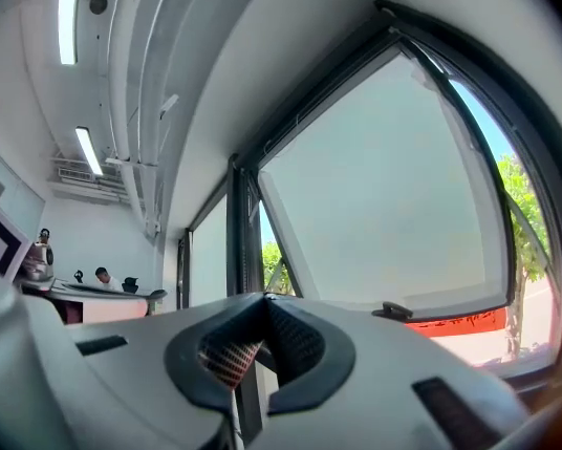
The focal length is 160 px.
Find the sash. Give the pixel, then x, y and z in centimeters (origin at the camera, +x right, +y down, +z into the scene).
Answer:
(389, 198), at (32.7, -7.3, 42.9)

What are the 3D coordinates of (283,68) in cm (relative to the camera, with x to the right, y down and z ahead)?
(2.3, -52.1, 39.1)

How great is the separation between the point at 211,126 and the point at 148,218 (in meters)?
2.503

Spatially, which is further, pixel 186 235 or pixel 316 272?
pixel 186 235

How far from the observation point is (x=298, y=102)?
43.1cm

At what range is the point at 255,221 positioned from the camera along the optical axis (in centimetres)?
73.0

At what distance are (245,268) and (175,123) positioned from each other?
2.868 ft

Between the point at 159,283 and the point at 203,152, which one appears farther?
the point at 159,283

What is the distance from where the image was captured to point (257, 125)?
2.040 ft

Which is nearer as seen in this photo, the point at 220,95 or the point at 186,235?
the point at 220,95

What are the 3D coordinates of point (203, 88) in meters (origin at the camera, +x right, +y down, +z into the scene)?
(-0.269, -0.492, 0.411)

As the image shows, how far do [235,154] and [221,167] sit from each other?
6.27 inches

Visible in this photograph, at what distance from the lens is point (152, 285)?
2854mm

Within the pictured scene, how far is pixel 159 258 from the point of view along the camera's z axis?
272.1 cm

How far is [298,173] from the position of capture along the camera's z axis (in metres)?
0.639

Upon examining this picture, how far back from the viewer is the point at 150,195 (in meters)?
1.430

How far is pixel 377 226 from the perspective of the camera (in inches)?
18.59

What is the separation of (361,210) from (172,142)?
3.497 feet
